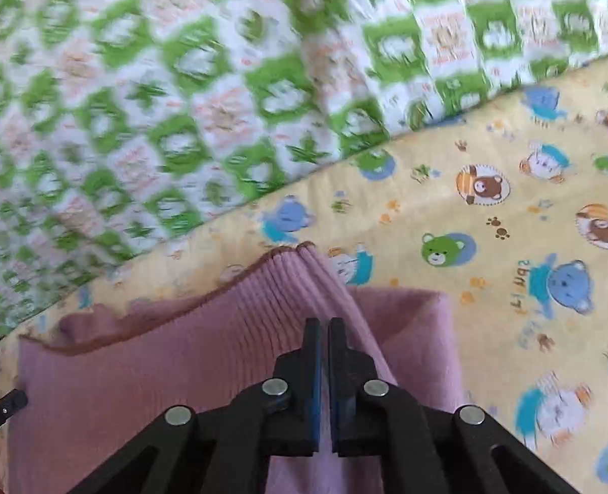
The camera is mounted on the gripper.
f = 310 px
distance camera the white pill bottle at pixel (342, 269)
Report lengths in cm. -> I can't tell, because I don't see any white pill bottle.
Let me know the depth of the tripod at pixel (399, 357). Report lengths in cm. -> I can't answer that: there isn't a tripod in the photo.
